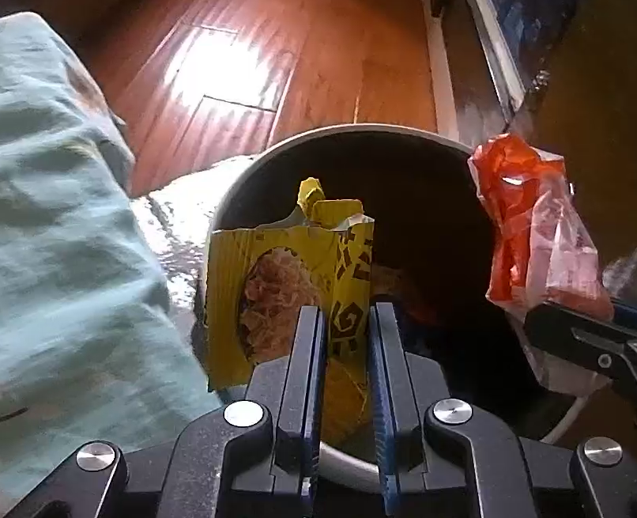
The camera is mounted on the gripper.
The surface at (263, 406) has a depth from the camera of 83 millimeters.
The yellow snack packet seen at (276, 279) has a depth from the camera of 125 millimeters.
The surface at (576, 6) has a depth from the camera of 438 millimeters.
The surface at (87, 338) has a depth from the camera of 152 millimeters.
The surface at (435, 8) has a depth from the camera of 1105 millimeters.
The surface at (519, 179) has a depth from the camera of 193 millimeters.
